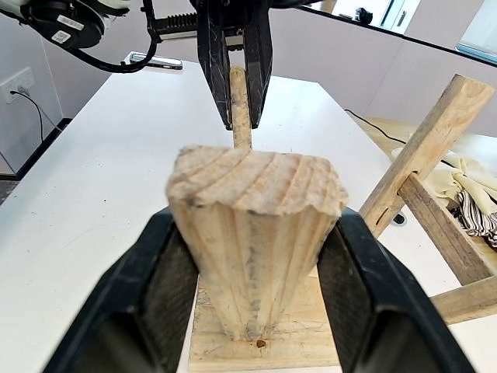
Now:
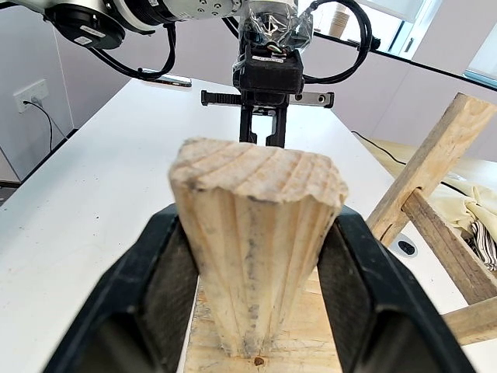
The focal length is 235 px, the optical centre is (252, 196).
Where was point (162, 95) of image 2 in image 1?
[154, 78]
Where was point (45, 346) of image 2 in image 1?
[71, 316]
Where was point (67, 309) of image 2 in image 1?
[88, 283]
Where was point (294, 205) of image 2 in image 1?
moved
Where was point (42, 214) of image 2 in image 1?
[51, 200]
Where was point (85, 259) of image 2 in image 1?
[98, 238]
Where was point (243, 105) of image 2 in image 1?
moved
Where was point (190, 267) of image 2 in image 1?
on the gripper
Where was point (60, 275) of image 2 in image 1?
[76, 254]
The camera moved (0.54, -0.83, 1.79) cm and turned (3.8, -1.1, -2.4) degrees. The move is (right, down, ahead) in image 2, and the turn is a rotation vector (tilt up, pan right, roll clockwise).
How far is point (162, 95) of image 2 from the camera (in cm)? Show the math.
In image 1: (154, 78)
Lens distortion: small
With the camera's turn undone = (154, 78) rotated by (-3.8, 1.1, 2.4) degrees = (167, 94)
Disparity in x = 167 - 162 = 5 px, too small to triangulate
Depth by eye ≈ 67.7 cm
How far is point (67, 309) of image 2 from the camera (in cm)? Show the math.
In image 1: (88, 283)
Lens distortion: small
With the camera's turn undone = (88, 283) rotated by (-3.8, 1.1, 2.4) degrees = (87, 293)
Disparity in x = 87 - 67 = 20 px
Pixels from centre = 87 - 252 = -165 px
Depth = (focal length × move right - pixels from centre × move ahead) / disparity = (235 × 0.54 - (-165) × 1.79) / 20 = (126.9 - (-295.35)) / 20 = 422.25 / 20 = 21.1 cm
